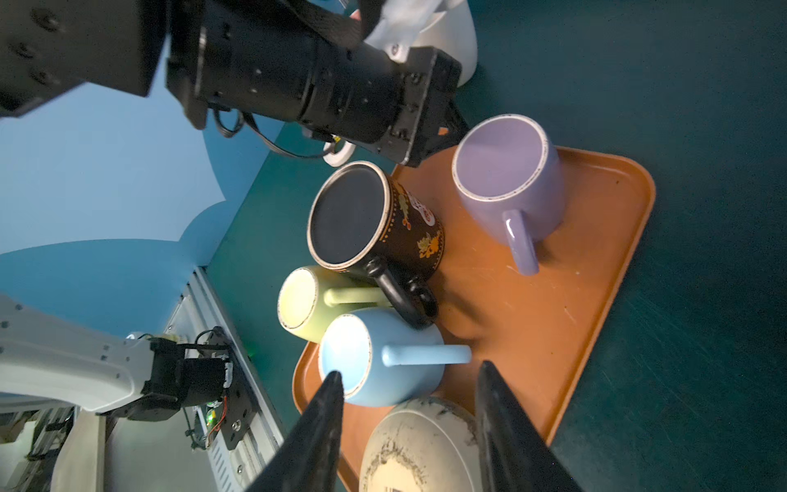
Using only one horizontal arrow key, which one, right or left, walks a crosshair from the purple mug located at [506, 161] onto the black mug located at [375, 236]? left
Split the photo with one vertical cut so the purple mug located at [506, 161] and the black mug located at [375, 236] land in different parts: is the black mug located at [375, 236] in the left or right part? left
